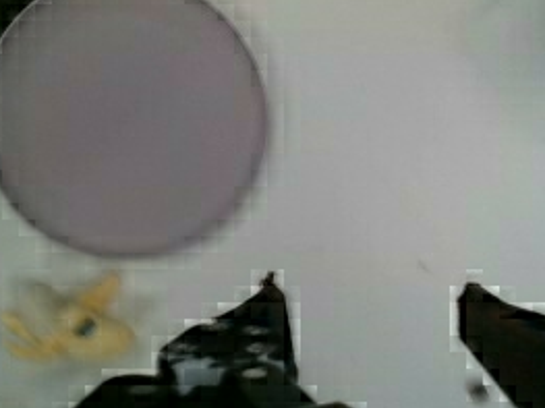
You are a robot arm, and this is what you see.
how far apart the point at (x=156, y=235) and the point at (x=224, y=183)
(in cm)
approx 7.1 cm
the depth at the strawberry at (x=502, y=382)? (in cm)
There isn't a strawberry in this view.
I want to know how far the round lilac plate at (x=123, y=110) is from the camera. (in cm)
That's 51.4 cm.
